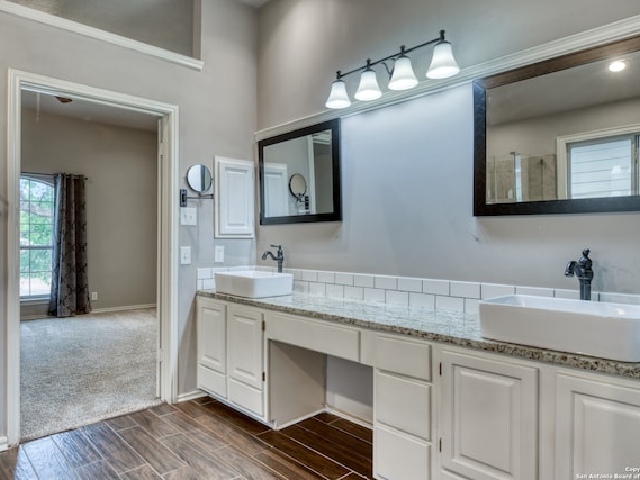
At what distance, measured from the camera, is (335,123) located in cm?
285

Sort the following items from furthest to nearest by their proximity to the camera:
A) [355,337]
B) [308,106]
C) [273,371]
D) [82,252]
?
[82,252], [308,106], [273,371], [355,337]

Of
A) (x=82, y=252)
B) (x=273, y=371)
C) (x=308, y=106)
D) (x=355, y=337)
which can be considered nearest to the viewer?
(x=355, y=337)

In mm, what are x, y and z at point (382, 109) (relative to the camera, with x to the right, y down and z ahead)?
(393, -815, 2580)

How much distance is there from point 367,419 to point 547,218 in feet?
5.35

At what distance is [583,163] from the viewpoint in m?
1.81

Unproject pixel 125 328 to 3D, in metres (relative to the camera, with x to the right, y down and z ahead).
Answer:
(-2.54, 1.16, 5.32)

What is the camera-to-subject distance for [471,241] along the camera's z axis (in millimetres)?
2183

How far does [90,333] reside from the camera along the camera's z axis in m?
5.04

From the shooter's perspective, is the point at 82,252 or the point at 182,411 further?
the point at 82,252

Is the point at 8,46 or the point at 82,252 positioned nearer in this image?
the point at 8,46

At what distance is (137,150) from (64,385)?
4.45 metres

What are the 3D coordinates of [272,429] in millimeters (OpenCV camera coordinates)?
(-300, 1204, 2602)

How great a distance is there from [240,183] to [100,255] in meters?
4.14

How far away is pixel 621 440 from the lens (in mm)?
1303

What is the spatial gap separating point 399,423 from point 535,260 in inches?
38.9

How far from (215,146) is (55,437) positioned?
2241 millimetres

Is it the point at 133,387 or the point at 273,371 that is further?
the point at 133,387

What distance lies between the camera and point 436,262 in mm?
2323

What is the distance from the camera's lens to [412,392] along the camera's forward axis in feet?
5.96

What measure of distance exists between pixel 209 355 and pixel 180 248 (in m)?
0.82

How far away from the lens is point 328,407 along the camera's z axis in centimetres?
287

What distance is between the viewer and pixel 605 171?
1.76 metres
